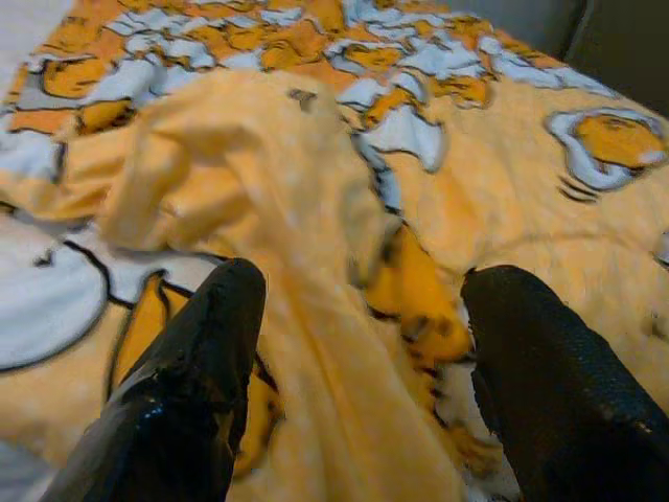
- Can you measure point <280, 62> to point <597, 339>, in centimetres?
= 65.9
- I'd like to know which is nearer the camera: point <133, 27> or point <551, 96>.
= point <551, 96>
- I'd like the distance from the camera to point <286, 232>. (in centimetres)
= 26.4
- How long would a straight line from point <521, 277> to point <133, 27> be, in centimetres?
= 91.5
